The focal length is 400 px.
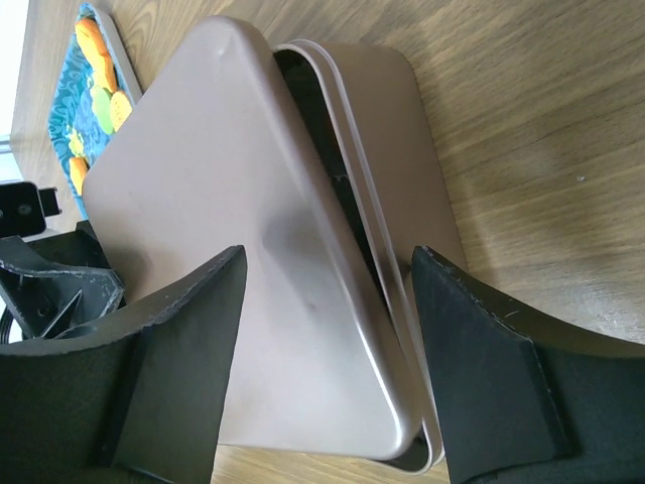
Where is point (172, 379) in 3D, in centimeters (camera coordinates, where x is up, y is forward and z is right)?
(-2.8, 8.2, -3.2)

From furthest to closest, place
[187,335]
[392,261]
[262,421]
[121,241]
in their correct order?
1. [121,241]
2. [262,421]
3. [392,261]
4. [187,335]

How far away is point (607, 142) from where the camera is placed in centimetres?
13.7

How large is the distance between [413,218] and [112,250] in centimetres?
19.5

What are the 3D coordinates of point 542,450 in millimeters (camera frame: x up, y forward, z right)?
(-34, 65, 36)

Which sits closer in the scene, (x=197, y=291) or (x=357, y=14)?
(x=197, y=291)

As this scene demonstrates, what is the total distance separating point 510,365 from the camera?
0.07 m

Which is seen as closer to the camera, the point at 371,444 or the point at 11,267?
the point at 371,444

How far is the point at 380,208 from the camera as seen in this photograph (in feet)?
0.46

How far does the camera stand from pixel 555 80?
142mm

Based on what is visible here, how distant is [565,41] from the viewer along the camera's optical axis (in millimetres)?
138

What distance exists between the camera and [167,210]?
0.20 m

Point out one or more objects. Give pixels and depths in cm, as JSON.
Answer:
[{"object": "lid", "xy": [222, 203], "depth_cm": 17.1}]

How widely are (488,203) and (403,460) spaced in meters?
0.11

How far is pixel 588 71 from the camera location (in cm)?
13.6

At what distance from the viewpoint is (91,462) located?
2.40 inches

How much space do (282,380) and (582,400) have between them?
14.5 centimetres
